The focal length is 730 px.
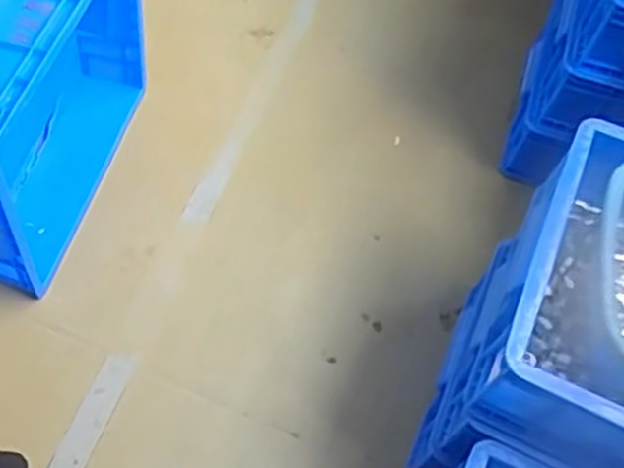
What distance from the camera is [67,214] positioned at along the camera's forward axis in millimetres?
971

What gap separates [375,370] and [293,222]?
0.235m

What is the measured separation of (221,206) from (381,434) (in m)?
0.368

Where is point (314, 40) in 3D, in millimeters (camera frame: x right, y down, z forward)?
(-4, -318, 1241)

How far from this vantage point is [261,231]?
3.349 ft

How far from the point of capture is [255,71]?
1.181m

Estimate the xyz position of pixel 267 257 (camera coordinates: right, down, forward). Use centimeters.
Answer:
(-6.5, 3.3, 99.7)

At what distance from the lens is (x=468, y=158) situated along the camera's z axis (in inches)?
45.97

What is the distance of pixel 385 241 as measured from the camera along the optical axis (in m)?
1.062

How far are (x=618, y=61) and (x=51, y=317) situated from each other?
761 mm

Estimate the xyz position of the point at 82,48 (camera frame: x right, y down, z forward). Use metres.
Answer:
(-0.336, -0.273, 1.026)

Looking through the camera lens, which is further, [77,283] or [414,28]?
[414,28]

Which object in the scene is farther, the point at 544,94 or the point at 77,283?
the point at 544,94

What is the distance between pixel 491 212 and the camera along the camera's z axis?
1.114 m

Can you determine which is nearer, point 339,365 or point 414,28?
point 339,365

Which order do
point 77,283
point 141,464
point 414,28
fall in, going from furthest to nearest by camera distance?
1. point 414,28
2. point 77,283
3. point 141,464

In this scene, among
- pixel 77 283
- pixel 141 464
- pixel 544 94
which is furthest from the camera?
pixel 544 94

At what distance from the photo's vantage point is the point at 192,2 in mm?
1233

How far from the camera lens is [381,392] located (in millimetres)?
935

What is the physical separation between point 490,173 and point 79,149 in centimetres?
60.2

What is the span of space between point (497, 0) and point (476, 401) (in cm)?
86.4

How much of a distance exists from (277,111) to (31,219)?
42.1cm

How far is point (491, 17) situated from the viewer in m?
1.335
